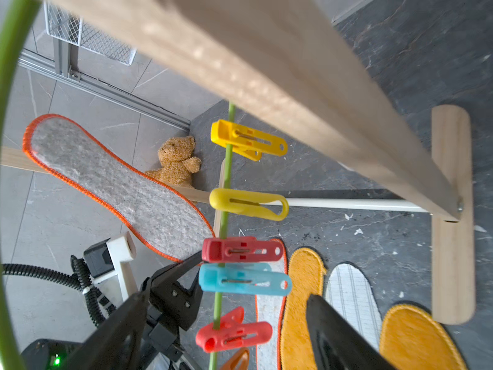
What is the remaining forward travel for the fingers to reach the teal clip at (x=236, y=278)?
0.028 metres
